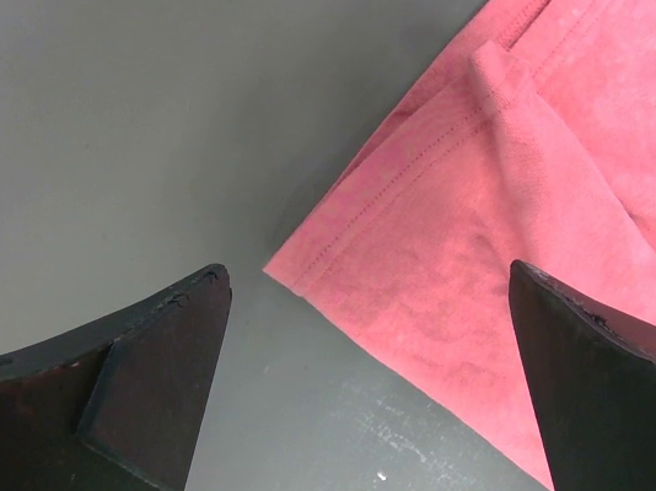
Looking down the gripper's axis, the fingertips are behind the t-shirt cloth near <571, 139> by 5.0 cm.
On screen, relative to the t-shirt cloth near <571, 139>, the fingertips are lower.
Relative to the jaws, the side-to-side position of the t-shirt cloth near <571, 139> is 7.3 cm right.
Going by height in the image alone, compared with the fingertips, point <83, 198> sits higher.
